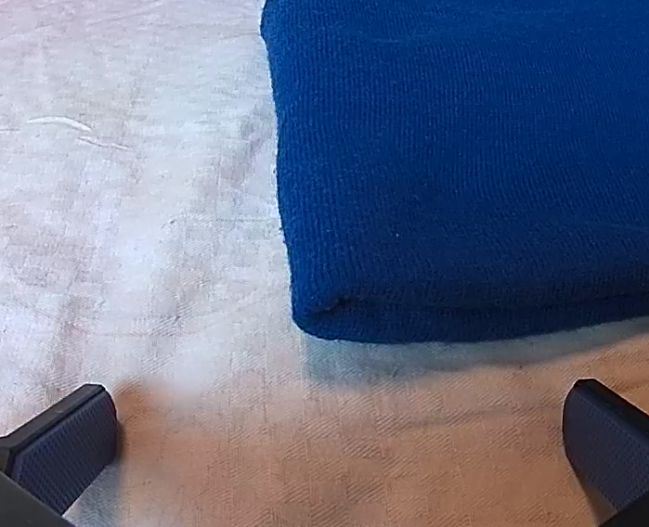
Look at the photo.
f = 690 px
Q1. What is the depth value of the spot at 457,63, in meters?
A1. 0.20

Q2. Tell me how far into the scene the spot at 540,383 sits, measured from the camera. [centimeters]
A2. 15

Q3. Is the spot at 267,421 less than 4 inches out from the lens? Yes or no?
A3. No

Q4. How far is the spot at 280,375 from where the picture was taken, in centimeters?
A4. 16

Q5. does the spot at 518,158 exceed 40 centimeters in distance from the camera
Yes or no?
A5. No

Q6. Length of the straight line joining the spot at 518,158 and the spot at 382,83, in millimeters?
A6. 49

